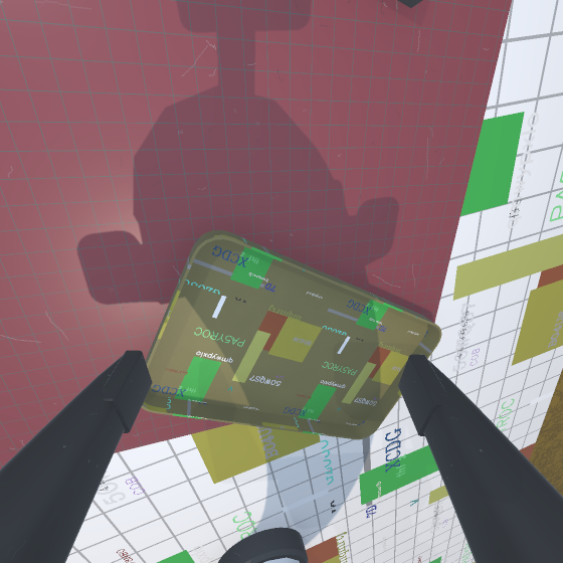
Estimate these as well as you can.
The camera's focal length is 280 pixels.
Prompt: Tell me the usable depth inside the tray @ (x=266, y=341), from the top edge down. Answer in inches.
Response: 0.5 inches

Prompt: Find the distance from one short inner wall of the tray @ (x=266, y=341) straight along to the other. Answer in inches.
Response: 7.3 inches

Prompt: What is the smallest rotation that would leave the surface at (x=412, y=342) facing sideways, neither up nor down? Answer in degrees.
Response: 89°

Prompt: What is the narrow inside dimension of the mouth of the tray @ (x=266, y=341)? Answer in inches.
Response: 4.4 inches

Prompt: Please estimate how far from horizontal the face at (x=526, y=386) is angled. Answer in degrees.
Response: 0°

